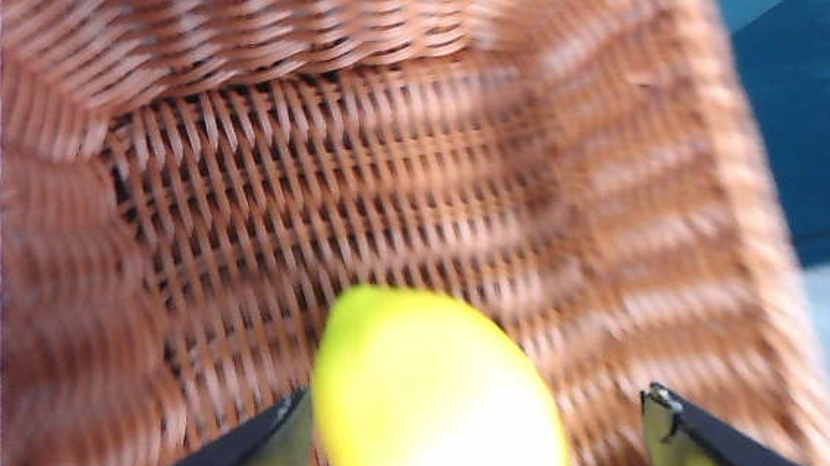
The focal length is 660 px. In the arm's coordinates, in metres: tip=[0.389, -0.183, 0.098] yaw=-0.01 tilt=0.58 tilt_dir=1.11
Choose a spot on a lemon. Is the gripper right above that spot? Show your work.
Lemon: at (442, 437)
Spot straight below the gripper: (452, 403)
Gap right in the picture ≈ -0.003 m
Gap up in the picture ≈ -0.007 m
Picture right, in the arm's axes = (cos(yaw), sin(yaw)) = (cos(-0.01), sin(-0.01)) = (1.000, -0.010)
Picture up, in the arm's axes = (-sin(yaw), cos(yaw)) = (0.010, 1.000)
Move = gap right × picture right + gap up × picture up = -0.003 × (1.000, -0.010) + (-0.007) × (0.010, 1.000) = (-0.003, -0.007) m
Target = tip + move = (0.389, -0.183) + (-0.003, -0.007) = (0.386, -0.190) m
Length of the move = √((-0.003)² + (-0.007)²) = 0.008 m
Lined up (within 0.02 m)? 0.008 < 0.02, so yes
